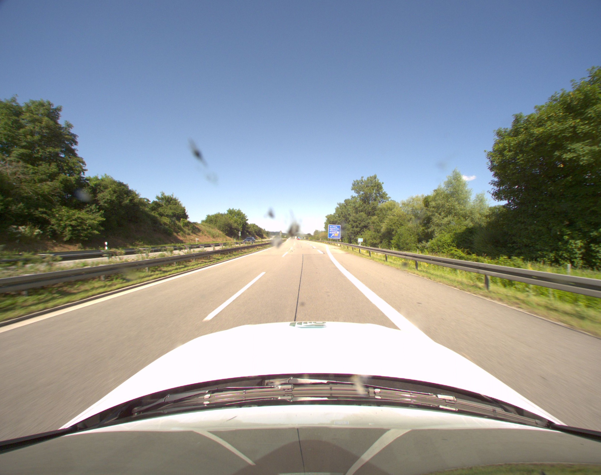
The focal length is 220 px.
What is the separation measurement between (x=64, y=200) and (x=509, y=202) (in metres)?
45.2

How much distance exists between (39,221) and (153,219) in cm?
1834

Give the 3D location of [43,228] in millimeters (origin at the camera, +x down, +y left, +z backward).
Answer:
(-750, 25211, -21688)

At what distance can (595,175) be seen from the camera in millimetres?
13025

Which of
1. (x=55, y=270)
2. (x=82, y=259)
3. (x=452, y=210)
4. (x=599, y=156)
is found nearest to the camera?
(x=55, y=270)

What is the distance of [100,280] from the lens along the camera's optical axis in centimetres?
723

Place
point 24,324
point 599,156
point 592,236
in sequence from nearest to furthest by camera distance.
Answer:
point 24,324 → point 599,156 → point 592,236

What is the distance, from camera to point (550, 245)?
16.0 meters

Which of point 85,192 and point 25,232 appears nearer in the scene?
point 25,232

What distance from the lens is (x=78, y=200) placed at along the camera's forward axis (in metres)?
25.6

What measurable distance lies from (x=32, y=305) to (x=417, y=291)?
9.22 meters

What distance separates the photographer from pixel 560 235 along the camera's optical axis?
15.4m

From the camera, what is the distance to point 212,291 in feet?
22.1

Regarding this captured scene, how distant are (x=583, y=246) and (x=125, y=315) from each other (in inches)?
986

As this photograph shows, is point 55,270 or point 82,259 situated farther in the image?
point 82,259

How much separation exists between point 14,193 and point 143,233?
46.4 ft

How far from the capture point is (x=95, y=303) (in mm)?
5720

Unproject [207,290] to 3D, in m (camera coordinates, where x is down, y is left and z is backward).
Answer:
(1.65, 2.98, -6.90)

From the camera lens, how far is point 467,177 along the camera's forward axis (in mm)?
32816

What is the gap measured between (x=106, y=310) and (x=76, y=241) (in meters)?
27.0

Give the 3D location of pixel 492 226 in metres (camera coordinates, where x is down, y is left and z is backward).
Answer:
(-0.90, -17.84, -21.39)

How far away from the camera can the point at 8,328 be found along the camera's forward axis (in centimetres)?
416

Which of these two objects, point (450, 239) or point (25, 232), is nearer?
point (25, 232)
